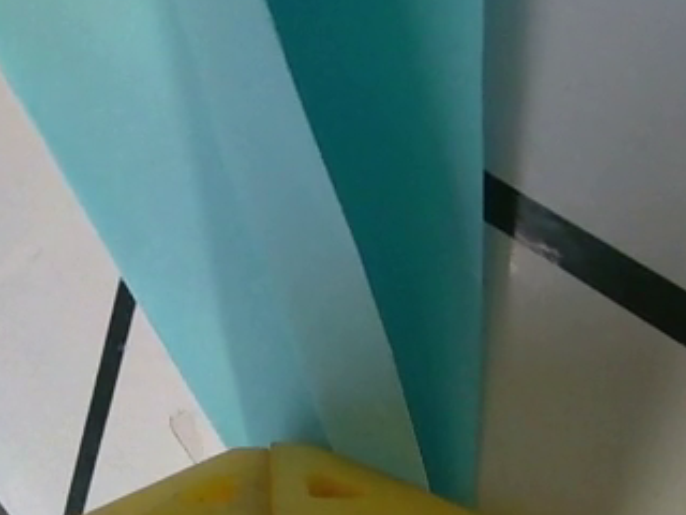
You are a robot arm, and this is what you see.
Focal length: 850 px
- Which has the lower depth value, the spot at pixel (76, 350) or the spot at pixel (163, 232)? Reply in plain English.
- Looking at the spot at pixel (76, 350) and the spot at pixel (163, 232), the camera sits closer to the spot at pixel (163, 232).
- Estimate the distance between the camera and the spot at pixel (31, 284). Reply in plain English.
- The distance between the lens and the spot at pixel (31, 284) is 125 millimetres.
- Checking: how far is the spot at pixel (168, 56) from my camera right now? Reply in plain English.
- The spot at pixel (168, 56) lies at roughly 93 millimetres from the camera.
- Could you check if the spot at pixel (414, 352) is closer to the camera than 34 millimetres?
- No
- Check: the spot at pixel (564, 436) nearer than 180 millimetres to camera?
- Yes
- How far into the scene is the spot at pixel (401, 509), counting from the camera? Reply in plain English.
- In camera coordinates, the spot at pixel (401, 509) has a depth of 78 millimetres.
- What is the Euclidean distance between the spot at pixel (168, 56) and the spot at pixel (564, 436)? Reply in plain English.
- The real-world distance between the spot at pixel (168, 56) and the spot at pixel (564, 436) is approximately 57 millimetres.
